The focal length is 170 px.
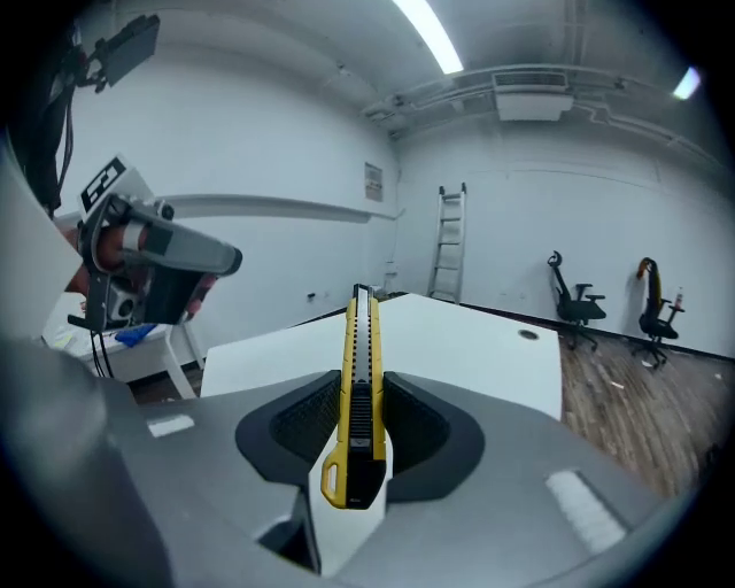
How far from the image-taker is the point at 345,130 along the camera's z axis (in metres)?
1.811

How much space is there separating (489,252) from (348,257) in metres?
1.993

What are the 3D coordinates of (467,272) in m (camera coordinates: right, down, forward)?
(1.500, -0.270, 2.355)

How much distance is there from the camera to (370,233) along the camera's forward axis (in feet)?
8.436

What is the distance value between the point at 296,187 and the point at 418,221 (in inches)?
76.05

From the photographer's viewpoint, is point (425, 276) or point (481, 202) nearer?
point (481, 202)

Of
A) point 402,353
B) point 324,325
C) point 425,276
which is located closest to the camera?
point 402,353

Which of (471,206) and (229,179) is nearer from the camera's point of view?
(229,179)

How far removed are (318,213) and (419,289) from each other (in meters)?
1.988

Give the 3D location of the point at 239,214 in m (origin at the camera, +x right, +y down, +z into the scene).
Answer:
(-1.175, -0.708, 1.309)

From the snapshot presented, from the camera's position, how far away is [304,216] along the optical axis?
1.799 m

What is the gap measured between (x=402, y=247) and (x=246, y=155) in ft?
8.349

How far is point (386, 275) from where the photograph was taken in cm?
298.3

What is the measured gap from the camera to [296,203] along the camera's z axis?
5.571 feet

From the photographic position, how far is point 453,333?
1.489 feet

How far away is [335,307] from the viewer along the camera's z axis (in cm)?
231.7

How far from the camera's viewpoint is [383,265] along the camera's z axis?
2.885 meters
